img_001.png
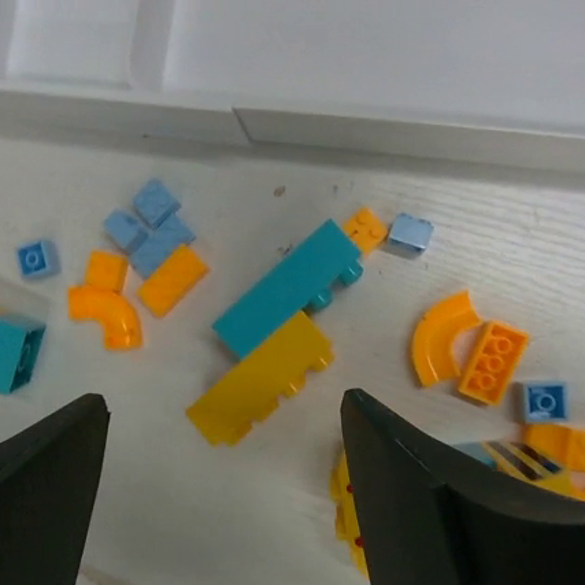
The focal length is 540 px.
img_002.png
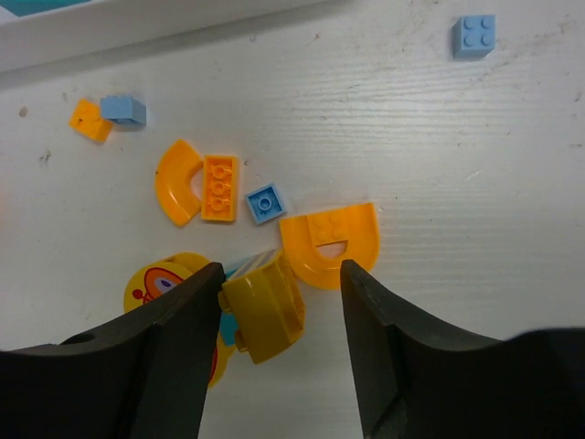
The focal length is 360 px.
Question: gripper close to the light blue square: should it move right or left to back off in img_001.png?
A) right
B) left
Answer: A

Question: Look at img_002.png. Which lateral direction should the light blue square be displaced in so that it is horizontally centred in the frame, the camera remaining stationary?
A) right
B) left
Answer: B

